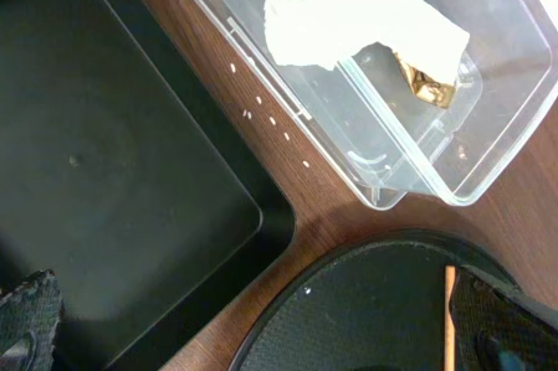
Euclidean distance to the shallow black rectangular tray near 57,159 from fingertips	0.223 m
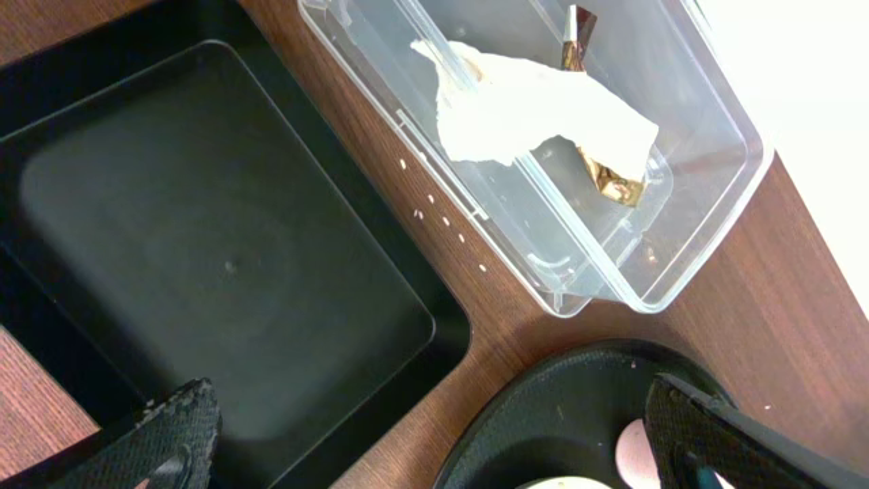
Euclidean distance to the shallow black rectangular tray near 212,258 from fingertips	0.226 m
